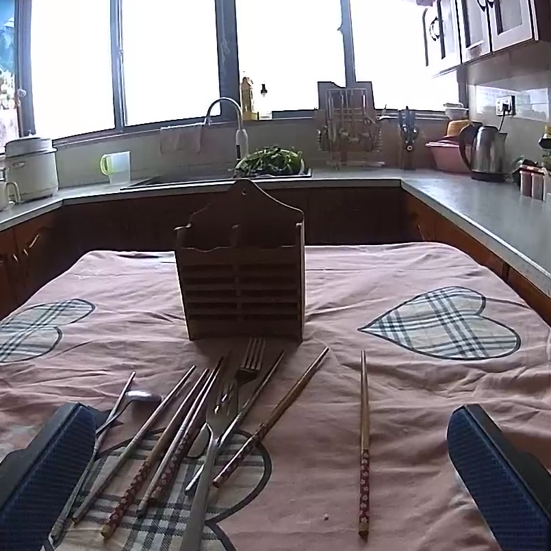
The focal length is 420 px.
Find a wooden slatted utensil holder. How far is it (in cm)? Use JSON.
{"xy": [239, 250], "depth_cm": 46.6}
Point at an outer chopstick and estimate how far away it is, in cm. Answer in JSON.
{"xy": [110, 525], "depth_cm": 24.4}
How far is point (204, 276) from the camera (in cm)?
48.1
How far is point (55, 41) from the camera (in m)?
2.100
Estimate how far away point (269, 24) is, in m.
2.019
